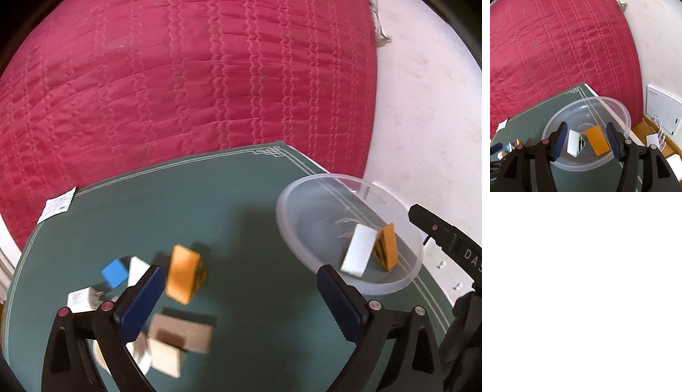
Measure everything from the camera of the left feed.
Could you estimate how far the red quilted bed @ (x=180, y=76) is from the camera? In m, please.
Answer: 0.347 m
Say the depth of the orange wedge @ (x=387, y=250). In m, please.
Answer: 0.176 m
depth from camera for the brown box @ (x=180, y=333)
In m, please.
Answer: 0.134 m
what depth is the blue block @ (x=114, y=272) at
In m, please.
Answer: 0.182 m
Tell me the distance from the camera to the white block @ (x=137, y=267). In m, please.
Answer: 0.163 m
